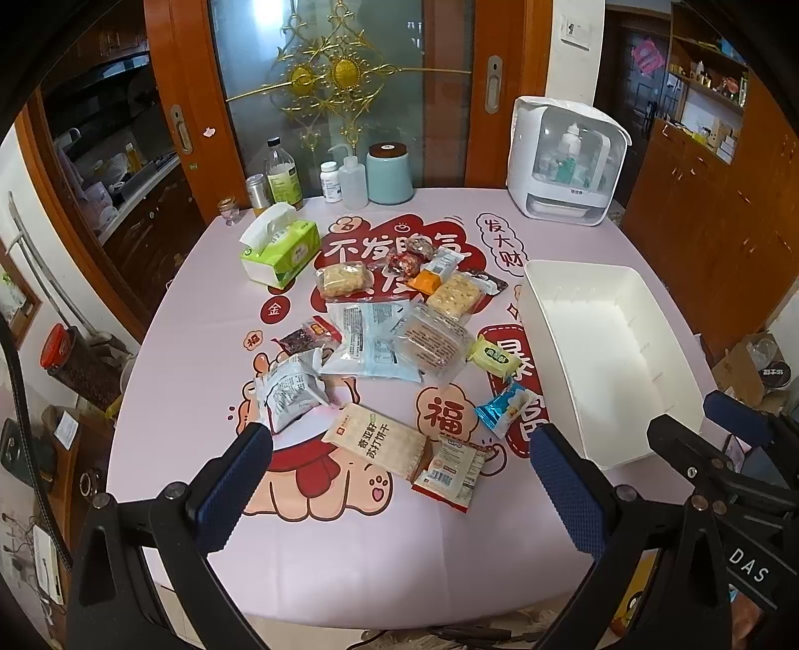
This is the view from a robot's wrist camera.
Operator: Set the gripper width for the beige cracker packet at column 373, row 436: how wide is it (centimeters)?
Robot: Around 5.6 centimeters
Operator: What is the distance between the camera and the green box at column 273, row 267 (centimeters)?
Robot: Around 47.8 centimeters
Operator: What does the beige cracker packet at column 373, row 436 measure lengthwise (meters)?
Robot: Around 0.117 meters
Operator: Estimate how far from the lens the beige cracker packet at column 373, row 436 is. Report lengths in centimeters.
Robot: Around 35.3 centimeters
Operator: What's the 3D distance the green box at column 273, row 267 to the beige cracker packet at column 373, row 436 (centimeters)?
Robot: Around 32.3 centimeters
